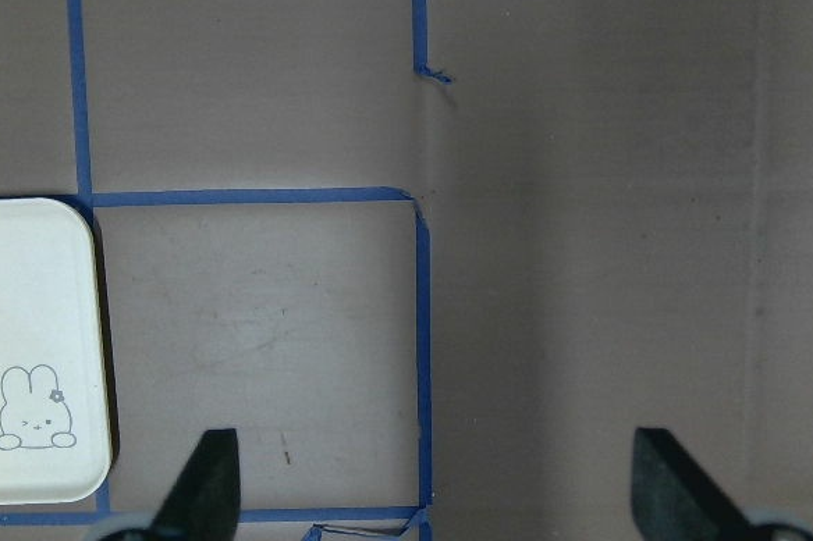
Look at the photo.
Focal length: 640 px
> Project the fingertip-to-cream bear tray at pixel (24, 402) vector onto the approach axis: how long is it?
A) 11.9 inches
B) 7.8 inches
A)
> left shift needed to align gripper with the cream bear tray?
A) Yes
B) No
A)
